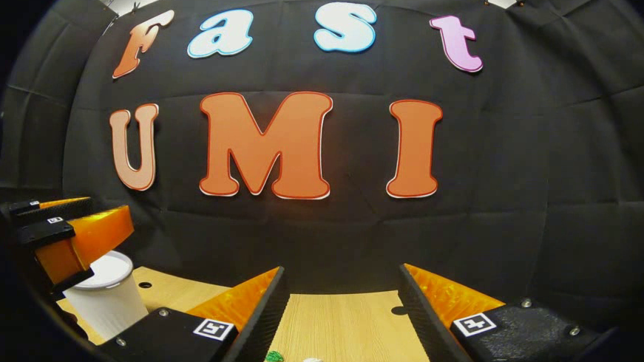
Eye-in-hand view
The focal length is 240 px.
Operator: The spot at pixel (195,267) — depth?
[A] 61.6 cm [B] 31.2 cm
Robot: [A] 61.6 cm
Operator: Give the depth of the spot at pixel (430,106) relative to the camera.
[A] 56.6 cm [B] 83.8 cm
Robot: [A] 56.6 cm
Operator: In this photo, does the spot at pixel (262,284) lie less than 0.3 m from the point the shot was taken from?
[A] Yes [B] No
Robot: [A] Yes
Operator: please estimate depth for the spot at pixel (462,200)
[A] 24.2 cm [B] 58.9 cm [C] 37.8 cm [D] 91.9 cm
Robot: [B] 58.9 cm
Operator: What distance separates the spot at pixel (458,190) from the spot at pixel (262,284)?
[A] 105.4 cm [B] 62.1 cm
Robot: [B] 62.1 cm
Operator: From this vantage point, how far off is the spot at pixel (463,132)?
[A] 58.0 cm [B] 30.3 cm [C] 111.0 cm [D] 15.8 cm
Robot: [A] 58.0 cm
